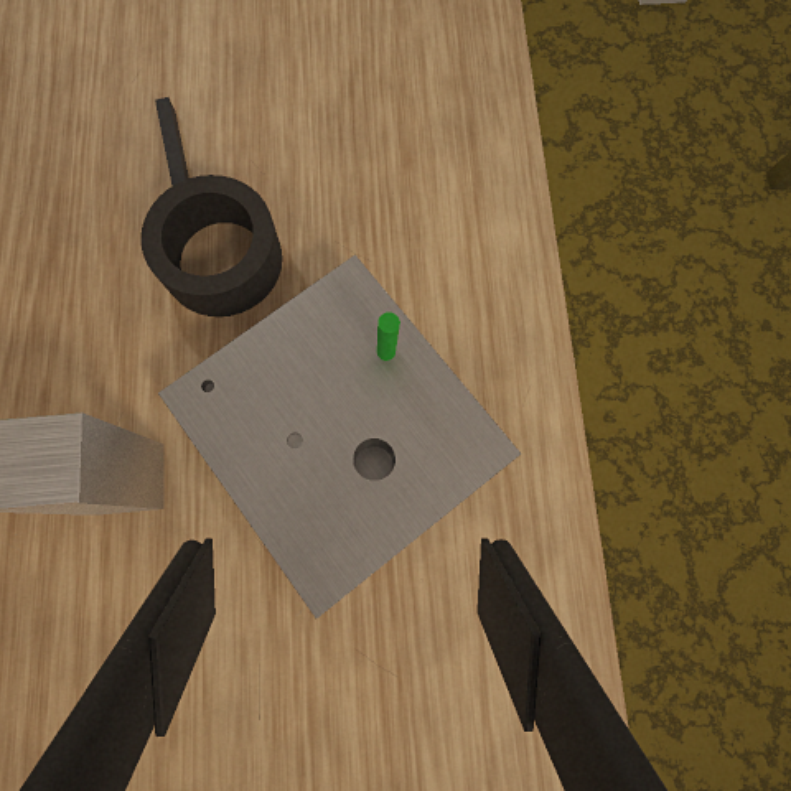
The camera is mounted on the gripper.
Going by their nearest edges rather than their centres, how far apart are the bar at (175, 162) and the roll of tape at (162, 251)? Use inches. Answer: About 0.8 inches
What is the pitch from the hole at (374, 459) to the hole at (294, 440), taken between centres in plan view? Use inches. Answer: About 2.4 inches
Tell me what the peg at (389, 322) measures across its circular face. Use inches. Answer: About 0.6 inches
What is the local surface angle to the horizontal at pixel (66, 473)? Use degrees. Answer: About 0 deg
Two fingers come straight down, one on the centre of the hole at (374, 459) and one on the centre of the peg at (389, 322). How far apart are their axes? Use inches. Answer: About 3.3 inches
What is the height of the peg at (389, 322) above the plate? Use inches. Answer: About 2.5 inches
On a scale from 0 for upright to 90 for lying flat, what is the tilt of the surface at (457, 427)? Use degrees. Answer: About 90 deg
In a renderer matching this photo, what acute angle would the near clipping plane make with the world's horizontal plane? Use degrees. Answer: About 13 deg
